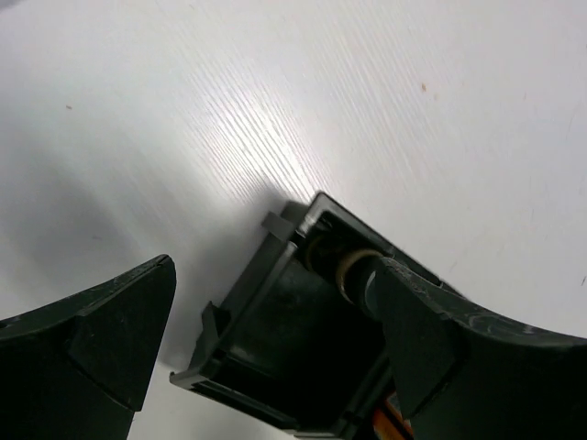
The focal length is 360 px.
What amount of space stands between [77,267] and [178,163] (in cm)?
10.9

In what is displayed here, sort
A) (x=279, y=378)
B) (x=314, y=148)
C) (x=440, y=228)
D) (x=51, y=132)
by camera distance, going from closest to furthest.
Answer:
(x=51, y=132) < (x=314, y=148) < (x=279, y=378) < (x=440, y=228)

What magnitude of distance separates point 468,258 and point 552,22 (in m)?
0.25

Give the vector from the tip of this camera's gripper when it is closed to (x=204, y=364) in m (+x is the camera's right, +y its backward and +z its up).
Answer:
(-0.047, -0.080, -0.073)

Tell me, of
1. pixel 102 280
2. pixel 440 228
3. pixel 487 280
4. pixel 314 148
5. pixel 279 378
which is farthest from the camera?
pixel 487 280

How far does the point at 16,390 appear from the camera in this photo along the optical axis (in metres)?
0.06

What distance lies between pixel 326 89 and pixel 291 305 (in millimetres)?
190

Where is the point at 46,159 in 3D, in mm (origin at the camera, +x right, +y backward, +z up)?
(-171, -254, 46)

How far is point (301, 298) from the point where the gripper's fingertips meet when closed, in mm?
183

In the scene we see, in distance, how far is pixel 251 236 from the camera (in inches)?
11.98

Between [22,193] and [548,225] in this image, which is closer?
[22,193]

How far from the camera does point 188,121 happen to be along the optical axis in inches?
10.90

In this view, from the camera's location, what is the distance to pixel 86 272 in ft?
0.89

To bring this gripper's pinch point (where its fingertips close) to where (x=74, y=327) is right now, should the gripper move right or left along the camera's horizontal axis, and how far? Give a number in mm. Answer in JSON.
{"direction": "left", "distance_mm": 42}

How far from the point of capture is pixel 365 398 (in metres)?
0.27

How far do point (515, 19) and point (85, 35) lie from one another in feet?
1.25

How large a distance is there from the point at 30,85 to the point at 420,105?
311 mm

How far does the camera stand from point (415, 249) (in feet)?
1.16

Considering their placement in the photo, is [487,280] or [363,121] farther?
[487,280]

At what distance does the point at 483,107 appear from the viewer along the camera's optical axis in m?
0.35

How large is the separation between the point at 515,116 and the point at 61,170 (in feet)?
1.35

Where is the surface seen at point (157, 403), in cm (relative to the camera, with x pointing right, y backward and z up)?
(-11.0, -30.3, -15.3)

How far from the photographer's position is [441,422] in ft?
0.28

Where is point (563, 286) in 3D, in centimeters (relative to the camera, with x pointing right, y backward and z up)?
(32.5, -41.8, -7.4)

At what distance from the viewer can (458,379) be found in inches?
2.99

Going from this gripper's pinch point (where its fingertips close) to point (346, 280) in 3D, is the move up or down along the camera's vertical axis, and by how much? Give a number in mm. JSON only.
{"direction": "down", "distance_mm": 22}

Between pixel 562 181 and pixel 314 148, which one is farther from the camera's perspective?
pixel 562 181
